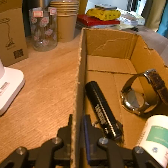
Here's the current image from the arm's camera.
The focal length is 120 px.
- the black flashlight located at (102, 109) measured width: 1.9 centimetres
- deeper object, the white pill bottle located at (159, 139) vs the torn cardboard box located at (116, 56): the torn cardboard box
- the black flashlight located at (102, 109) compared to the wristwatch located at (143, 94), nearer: the black flashlight
